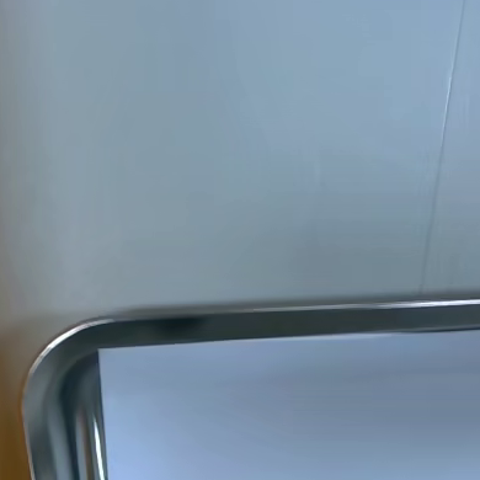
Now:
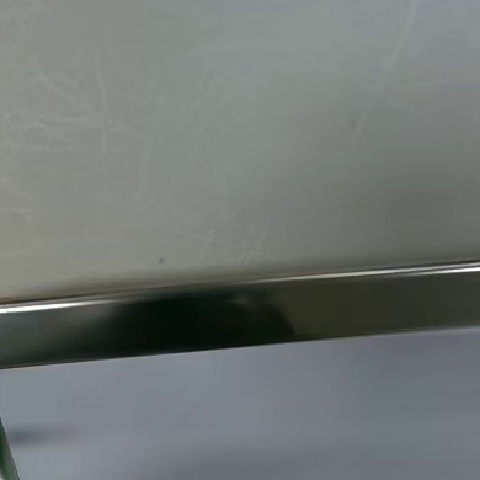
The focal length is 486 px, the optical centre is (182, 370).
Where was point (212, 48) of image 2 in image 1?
[219, 194]
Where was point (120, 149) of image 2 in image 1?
[170, 238]
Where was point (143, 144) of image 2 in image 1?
[182, 236]
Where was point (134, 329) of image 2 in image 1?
[183, 328]
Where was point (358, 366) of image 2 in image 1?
[288, 353]
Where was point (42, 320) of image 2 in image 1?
[141, 323]
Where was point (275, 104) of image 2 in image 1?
[248, 220]
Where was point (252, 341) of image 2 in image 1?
[236, 336]
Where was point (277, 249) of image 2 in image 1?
[247, 290]
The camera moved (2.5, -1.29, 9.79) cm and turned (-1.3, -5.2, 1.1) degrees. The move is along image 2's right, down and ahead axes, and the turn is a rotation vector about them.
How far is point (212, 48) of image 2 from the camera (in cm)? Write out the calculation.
In image 1: (219, 194)
Lens distortion: too large to triangulate
Estimated depth ~ 9.4 cm
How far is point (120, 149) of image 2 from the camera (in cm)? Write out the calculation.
In image 1: (170, 238)
Lens distortion: small
Without the rotation = (170, 238) rotated by (1.3, 5.2, -1.1) degrees = (212, 226)
Disparity in x = 212 - 120 = 92 px
Pixels from centre = 212 - 182 = 30 px
Depth = (focal length * move right - pixels from centre * move ahead) / disparity = (486 * 2.5 - 30 * 9.79) / 92 = (1215 - 293.7) / 92 = 921.3 / 92 = 10.0 cm
